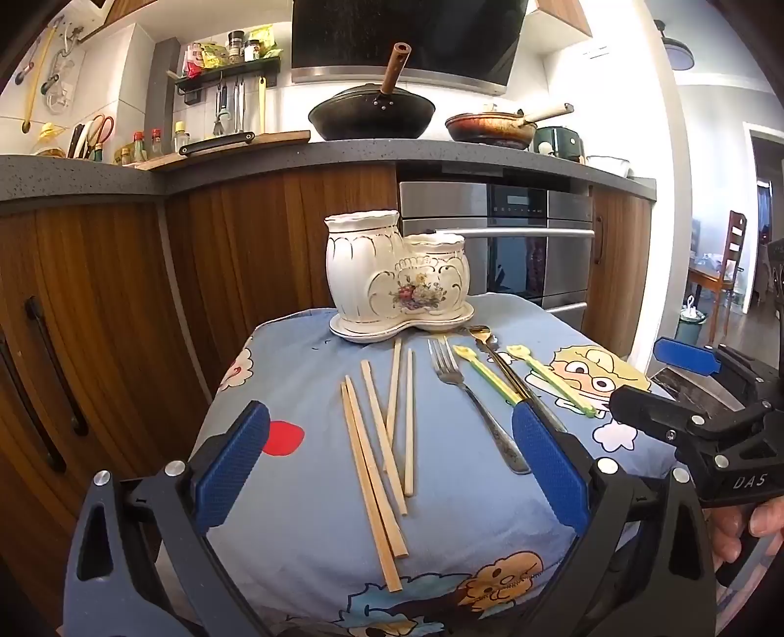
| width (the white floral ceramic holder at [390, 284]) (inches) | 6.5 |
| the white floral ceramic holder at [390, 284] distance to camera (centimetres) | 32.4 |
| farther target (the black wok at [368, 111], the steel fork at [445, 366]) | black wok |
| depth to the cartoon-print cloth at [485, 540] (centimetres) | 12.5 |
